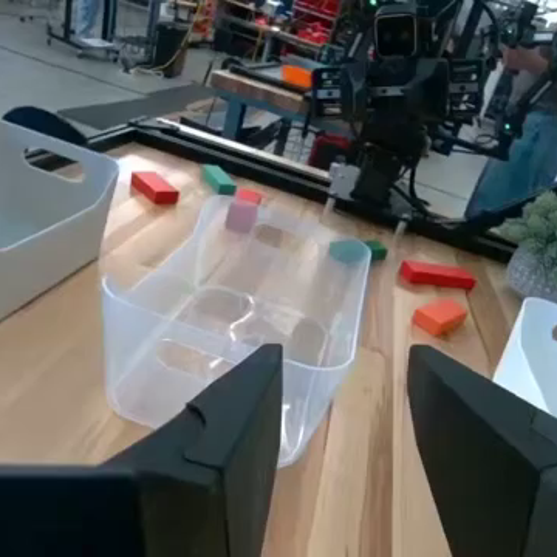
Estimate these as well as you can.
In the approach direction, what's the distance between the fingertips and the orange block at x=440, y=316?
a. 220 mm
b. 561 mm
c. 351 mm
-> c. 351 mm
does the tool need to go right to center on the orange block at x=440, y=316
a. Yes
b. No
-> a. Yes
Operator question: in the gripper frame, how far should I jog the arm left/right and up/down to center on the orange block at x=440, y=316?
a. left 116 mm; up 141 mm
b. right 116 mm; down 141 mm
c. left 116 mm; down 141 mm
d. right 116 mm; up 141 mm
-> b. right 116 mm; down 141 mm
